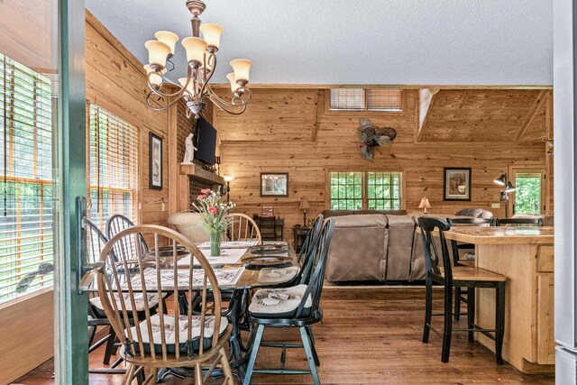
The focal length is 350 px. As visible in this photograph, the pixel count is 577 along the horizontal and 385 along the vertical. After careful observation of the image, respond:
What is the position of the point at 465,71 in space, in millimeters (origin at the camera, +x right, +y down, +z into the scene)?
(1544, -1053, 3080)

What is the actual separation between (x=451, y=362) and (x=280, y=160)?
674cm

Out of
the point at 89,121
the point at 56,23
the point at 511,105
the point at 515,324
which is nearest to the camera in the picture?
the point at 56,23

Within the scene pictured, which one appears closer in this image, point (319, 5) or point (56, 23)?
point (56, 23)

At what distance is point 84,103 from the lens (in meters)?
0.85

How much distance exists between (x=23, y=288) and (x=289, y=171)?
807 centimetres

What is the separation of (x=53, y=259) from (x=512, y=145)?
33.7 ft

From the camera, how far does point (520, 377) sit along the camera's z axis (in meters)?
2.22

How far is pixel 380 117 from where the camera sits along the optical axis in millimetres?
8609

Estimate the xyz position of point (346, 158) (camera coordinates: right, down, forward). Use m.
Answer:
(1.44, -0.85, 8.75)

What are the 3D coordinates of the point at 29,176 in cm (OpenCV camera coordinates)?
(-54, -3, 74)

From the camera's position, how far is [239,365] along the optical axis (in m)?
2.10

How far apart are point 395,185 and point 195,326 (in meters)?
7.88

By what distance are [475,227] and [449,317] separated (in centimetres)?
97

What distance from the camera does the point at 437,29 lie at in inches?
88.4

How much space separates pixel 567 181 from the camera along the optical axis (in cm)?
53

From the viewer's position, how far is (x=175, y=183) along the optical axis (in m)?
4.79

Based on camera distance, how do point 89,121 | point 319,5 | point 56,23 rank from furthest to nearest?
1. point 89,121
2. point 319,5
3. point 56,23

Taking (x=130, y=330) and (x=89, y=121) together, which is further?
(x=89, y=121)

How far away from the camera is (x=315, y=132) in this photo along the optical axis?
8438 mm

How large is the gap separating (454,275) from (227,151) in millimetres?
6940

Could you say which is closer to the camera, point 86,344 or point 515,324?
point 86,344

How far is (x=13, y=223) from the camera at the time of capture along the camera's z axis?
684 mm
